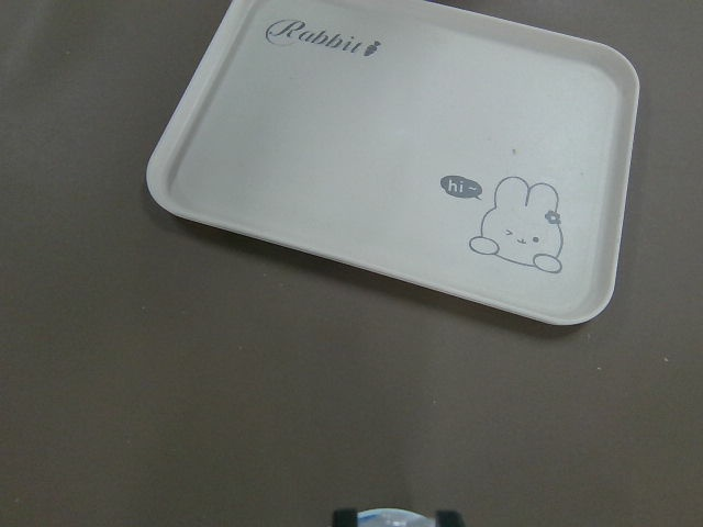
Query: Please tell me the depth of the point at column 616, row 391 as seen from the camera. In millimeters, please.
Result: 300 mm
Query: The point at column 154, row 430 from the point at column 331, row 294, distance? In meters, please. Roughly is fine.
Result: 0.13 m
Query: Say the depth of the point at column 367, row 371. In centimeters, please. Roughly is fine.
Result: 30 cm
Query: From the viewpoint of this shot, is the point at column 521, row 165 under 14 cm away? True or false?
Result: false
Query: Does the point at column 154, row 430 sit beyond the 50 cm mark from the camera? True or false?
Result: false
